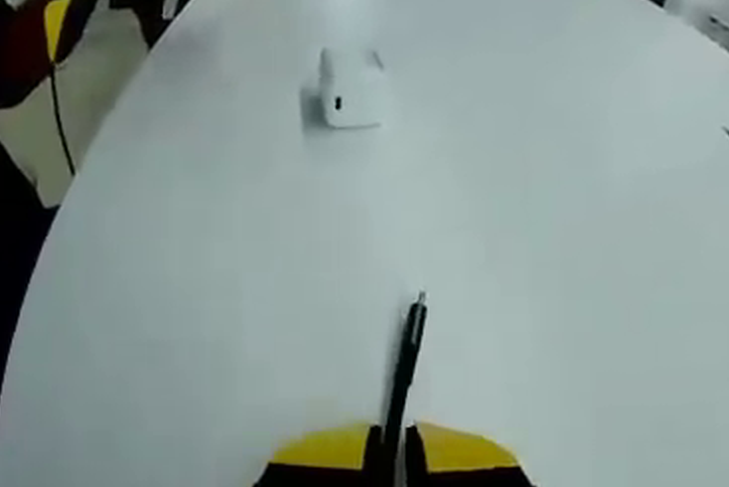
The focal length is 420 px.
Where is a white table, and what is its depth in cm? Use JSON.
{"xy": [569, 158], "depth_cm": 24.5}
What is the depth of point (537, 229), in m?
0.196
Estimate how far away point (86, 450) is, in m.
0.101
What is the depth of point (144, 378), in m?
0.124
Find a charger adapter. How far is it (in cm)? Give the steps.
Position in the image: (350, 88)
Opposite edges: (318, 88), (386, 88)
Apparent span = 386 - 318 = 68 px
Actual span ≈ 3.8 cm
Depth = focal length · actual span / apparent span = 420 · 3.8 / 68 = 23.5 cm
